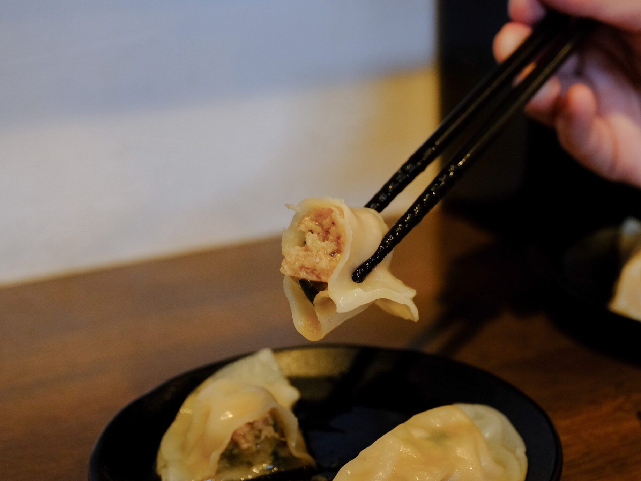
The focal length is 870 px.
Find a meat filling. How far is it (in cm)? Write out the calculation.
Position in the image: (317, 247)
Endpoints: (302, 279), (332, 209)
Apparent size = √((332 - 302)² + (279 - 209)²) = 76 px
True size ≈ 2.7 cm
Distance from the camera = focal length × true size / apparent size = 870 × 2.7 / 76 = 30.9 cm
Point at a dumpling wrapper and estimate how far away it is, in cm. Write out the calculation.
Position in the image: (341, 278)
Endpoints: (323, 198), (357, 314)
Apparent size = √((357 - 323)² + (314 - 198)²) = 121 px
True size ≈ 4.4 cm
Distance from the camera = focal length × true size / apparent size = 870 × 4.4 / 121 = 31.6 cm
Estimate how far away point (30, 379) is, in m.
0.407
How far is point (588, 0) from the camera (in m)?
0.392
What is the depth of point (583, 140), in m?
0.450
